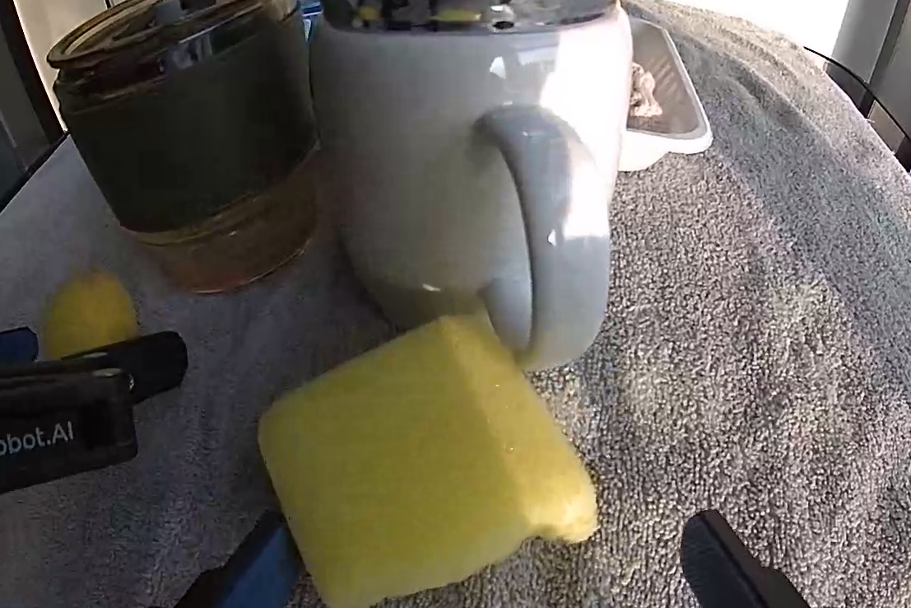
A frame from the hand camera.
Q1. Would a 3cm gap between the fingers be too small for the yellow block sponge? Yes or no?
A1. yes

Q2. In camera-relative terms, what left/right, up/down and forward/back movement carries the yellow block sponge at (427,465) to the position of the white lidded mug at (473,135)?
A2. right 1.0cm, up 7.0cm, back 0.9cm

